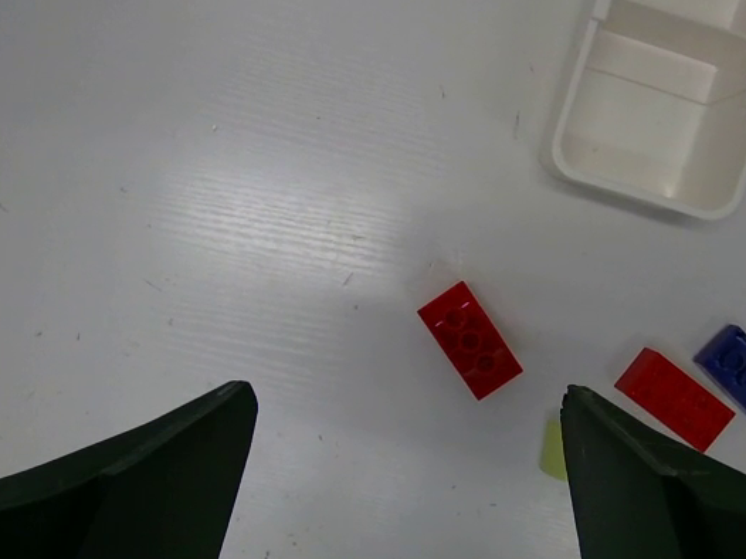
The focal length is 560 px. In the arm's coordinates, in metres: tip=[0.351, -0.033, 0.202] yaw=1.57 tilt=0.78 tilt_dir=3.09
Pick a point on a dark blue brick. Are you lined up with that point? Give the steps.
Dark blue brick: at (735, 361)
Going straight down, the gripper lands at: (398, 330)
Gap right in the picture ≈ 0.204 m
Gap up in the picture ≈ -0.018 m
Picture right, in the arm's axes = (cos(yaw), sin(yaw)) = (cos(1.57), sin(1.57)) = (0.001, 1.000)
Picture up, in the arm's axes = (-sin(yaw), cos(yaw)) = (-1.000, 0.001)
Move = gap right × picture right + gap up × picture up = 0.204 × (0.001, 1.000) + (-0.018) × (-1.000, 0.001) = (0.018, 0.204) m
Target = tip + move = (0.351, -0.033) + (0.018, 0.204) = (0.369, 0.171) m
Length of the move = √(0.018² + 0.204²) = 0.205 m
Lined up (within 0.02 m)? 0.205 ≥ 0.02, so no
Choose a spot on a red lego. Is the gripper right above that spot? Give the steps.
Red lego: at (457, 321)
Going straight down, the gripper lands at: (398, 330)
Gap right in the picture ≈ 0.033 m
Gap up in the picture ≈ 0.006 m
Picture right, in the arm's axes = (cos(yaw), sin(yaw)) = (cos(1.57), sin(1.57)) = (0.001, 1.000)
Picture up, in the arm's axes = (-sin(yaw), cos(yaw)) = (-1.000, 0.001)
Move = gap right × picture right + gap up × picture up = 0.033 × (0.001, 1.000) + 0.006 × (-1.000, 0.001) = (-0.006, 0.033) m
Target = tip + move = (0.351, -0.033) + (-0.006, 0.033) = (0.345, 0.000) m
Length of the move = √((-0.006)² + 0.033²) = 0.034 m
Lined up (within 0.02 m)? 0.034 ≥ 0.02, so no
